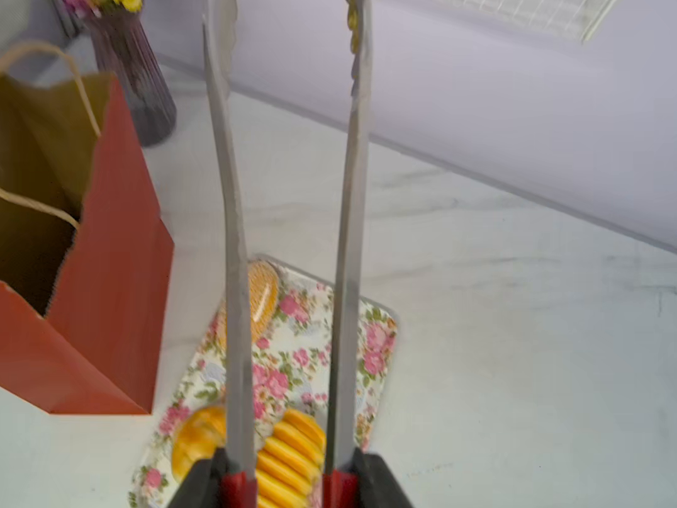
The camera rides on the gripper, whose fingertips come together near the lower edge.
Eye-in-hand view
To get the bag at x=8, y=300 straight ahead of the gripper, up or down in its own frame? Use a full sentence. In the gripper's own frame, the vertical direction toward the bag at x=8, y=300 is down.
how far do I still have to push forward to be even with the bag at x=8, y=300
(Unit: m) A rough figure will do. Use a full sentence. Counting only the direction the gripper points, the bag is ahead of the jaw tips by 0.15 m.
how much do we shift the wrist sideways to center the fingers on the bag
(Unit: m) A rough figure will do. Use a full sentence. The off-center distance of the bag from the gripper centerline is 0.17 m left.
